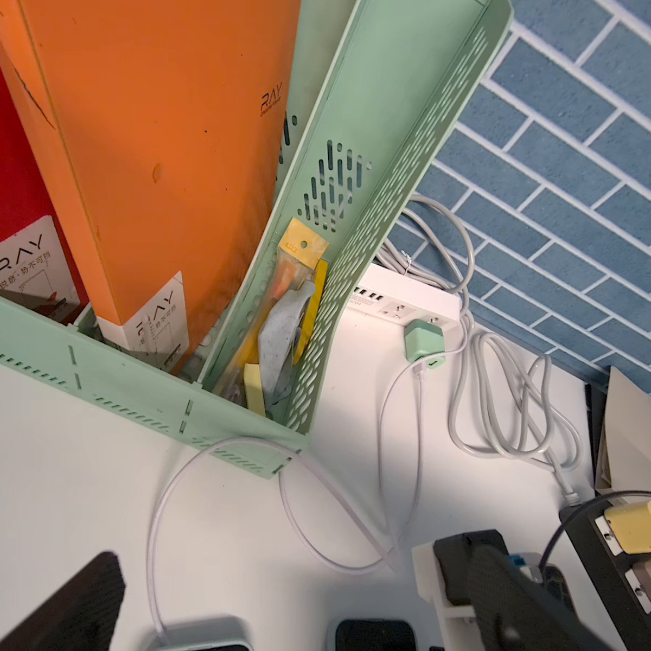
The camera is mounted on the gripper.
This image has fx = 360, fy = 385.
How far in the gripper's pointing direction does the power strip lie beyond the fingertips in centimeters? approximately 33.6 centimeters
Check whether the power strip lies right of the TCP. yes
